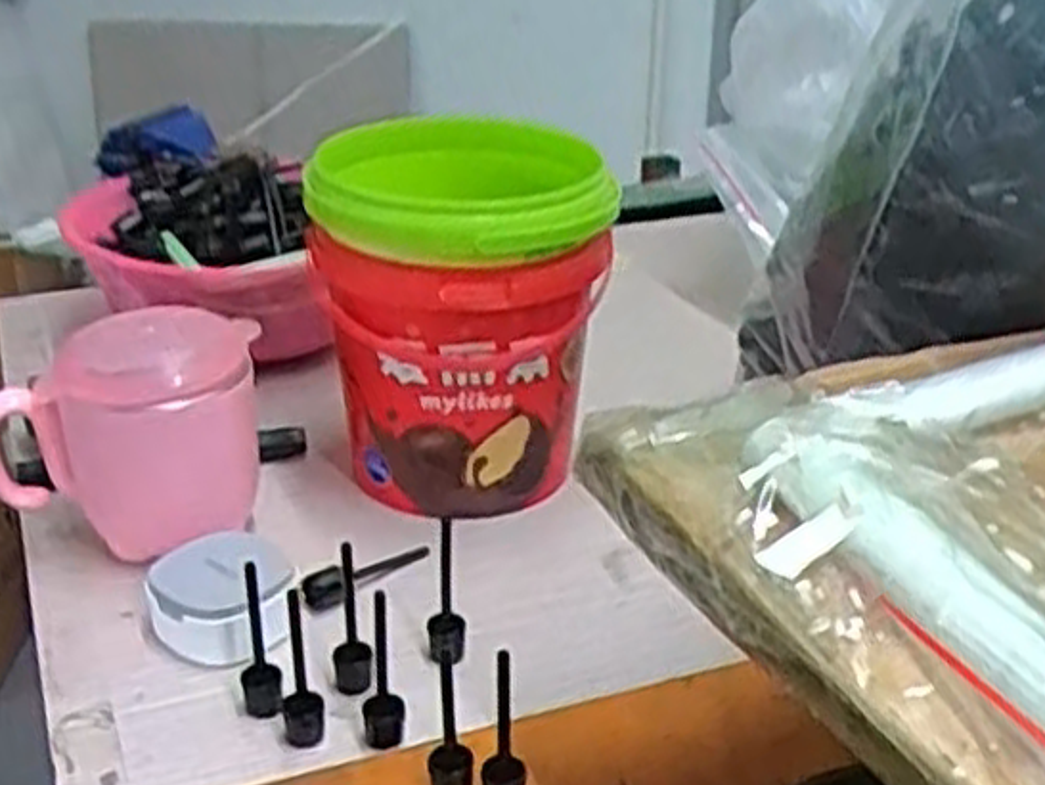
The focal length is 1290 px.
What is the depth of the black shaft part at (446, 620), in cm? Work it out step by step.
Opposite edges: (445, 518), (444, 661)
Physical size ≈ 5.6 cm
Size in the image = sqrt((445 - 444)^2 + (661 - 518)^2) = 143 px
Distance = focal length * physical size / size in the image = 1290 * 5.6 / 143 = 50.5 cm
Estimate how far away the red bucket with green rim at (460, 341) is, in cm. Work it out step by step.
Opposite edges: (460, 115), (460, 519)
Physical size ≈ 19.1 cm
Size in the image = 519 - 115 = 404 px
Distance = focal length * physical size / size in the image = 1290 * 19.1 / 404 = 61.0 cm
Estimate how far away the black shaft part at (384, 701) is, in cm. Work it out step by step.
Opposite edges: (382, 590), (382, 750)
Physical size ≈ 5.7 cm
Size in the image = 750 - 590 = 160 px
Distance = focal length * physical size / size in the image = 1290 * 5.7 / 160 = 46.0 cm
